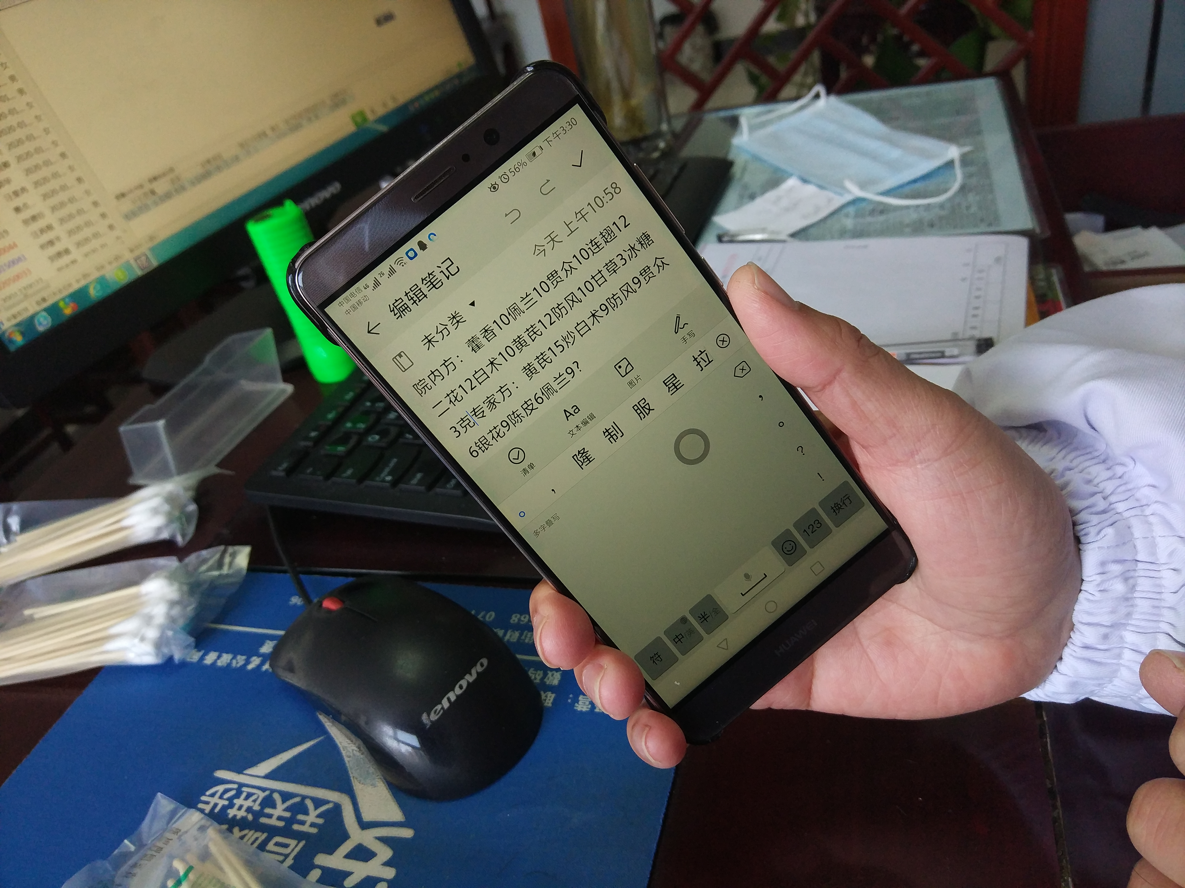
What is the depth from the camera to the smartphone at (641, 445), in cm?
19.6
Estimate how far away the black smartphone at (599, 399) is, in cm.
19.6
